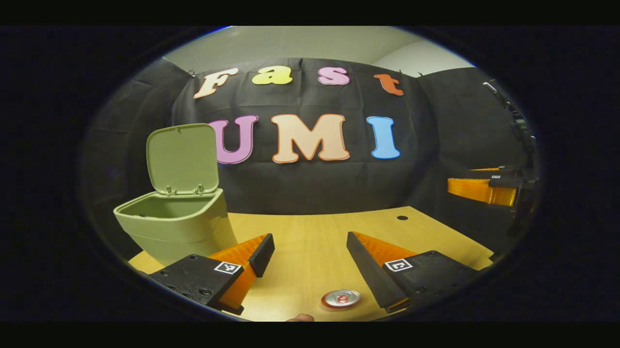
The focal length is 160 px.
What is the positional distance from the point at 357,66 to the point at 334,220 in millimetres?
1036

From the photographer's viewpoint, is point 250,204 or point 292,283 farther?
point 250,204

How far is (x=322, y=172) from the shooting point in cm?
71.4

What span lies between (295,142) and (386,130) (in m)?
0.456

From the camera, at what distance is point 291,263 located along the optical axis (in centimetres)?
38.7

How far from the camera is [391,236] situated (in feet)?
1.631

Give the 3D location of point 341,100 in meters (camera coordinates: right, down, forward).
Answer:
(0.163, -0.437, 0.683)

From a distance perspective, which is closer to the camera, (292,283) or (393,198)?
(292,283)

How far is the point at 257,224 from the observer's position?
0.653m

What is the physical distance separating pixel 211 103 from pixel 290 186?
71.8 centimetres

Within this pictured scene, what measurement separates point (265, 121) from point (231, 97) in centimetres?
30.5

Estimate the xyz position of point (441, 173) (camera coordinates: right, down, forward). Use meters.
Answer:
(0.827, -0.015, 0.701)

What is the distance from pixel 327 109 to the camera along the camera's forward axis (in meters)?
0.680

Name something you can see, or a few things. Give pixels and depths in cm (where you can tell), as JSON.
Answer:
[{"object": "wooden desk", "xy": [310, 232], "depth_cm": 58.5}, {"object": "pale green garbage bin", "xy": [178, 226]}, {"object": "pop can", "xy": [342, 298]}]

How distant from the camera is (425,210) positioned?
2.462ft

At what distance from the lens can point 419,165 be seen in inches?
27.97

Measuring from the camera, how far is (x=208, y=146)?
0.271 m

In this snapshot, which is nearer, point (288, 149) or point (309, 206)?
point (288, 149)
